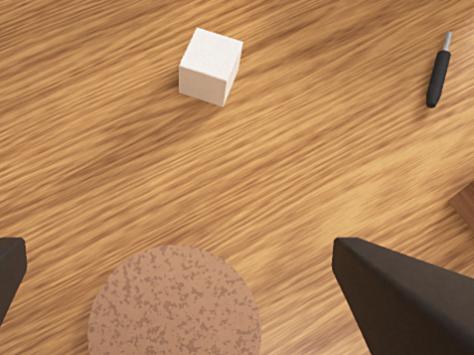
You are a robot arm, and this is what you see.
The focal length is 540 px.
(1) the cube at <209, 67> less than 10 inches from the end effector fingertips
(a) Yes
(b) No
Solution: (a) Yes
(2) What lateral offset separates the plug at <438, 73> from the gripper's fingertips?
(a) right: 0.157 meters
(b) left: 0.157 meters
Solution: (a) right: 0.157 meters
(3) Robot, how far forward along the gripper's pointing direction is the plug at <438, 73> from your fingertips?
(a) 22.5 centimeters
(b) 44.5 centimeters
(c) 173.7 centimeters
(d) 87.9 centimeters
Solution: (a) 22.5 centimeters
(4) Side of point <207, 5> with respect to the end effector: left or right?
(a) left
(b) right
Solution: (b) right
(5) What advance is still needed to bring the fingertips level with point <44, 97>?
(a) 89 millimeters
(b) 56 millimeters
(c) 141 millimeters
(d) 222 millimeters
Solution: (d) 222 millimeters
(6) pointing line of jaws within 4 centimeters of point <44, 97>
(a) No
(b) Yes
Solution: (a) No
